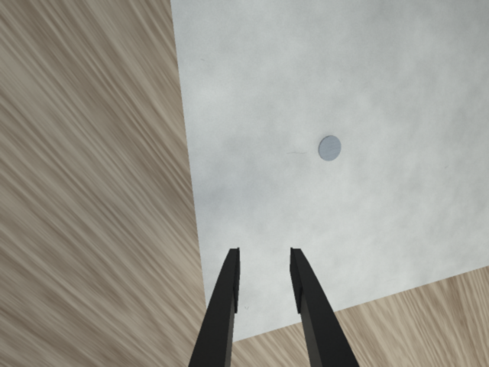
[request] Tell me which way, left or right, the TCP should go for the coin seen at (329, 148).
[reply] right
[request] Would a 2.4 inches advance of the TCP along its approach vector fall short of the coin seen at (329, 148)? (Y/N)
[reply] Y
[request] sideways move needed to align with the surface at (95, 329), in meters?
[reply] left by 0.139
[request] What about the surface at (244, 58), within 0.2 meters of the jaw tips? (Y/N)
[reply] Y
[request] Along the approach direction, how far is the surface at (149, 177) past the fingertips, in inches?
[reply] 2.3
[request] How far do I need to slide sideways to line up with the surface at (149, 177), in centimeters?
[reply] left by 8.8
